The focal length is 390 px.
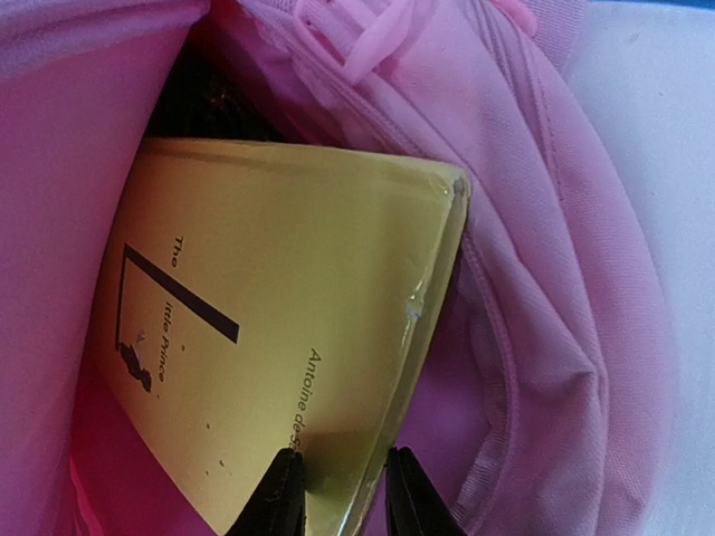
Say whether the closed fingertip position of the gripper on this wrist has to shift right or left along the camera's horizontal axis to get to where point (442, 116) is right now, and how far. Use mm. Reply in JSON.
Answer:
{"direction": "right", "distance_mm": 22}

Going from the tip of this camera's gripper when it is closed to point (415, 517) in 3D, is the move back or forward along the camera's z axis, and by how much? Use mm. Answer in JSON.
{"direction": "back", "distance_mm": 33}

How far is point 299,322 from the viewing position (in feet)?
0.313

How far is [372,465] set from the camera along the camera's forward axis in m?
0.084

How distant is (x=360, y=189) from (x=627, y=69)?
0.357 feet

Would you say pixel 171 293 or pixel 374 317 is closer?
pixel 374 317

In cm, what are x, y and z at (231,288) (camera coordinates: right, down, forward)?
(-3.5, 0.6, 11.0)

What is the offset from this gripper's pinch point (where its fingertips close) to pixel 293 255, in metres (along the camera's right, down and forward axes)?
(-0.017, -0.055, 0.003)

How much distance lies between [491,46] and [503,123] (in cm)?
2.6

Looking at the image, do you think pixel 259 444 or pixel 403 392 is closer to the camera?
pixel 403 392

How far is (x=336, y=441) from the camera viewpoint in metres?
0.088

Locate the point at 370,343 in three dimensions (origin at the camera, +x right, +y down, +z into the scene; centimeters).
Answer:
(0.5, 1.7, 8.4)

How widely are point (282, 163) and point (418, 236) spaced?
1.76 inches

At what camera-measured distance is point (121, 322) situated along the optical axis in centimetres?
15.9

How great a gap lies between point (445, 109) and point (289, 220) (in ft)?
0.165

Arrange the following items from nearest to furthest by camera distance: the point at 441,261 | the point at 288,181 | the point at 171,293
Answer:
1. the point at 441,261
2. the point at 288,181
3. the point at 171,293

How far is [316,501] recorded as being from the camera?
0.296 ft

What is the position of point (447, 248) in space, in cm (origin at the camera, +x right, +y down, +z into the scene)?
(2.0, -0.4, 7.7)

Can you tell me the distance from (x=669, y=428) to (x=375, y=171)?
4.74 inches

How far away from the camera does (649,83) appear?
94 millimetres

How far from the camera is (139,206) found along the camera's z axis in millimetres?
149

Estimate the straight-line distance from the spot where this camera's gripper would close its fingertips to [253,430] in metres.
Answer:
0.032

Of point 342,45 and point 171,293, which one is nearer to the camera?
point 342,45

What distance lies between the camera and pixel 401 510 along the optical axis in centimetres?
6.7

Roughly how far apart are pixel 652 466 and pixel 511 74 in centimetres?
13.0

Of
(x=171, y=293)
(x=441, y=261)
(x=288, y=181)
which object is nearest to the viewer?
(x=441, y=261)

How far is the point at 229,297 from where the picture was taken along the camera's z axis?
11.1 centimetres
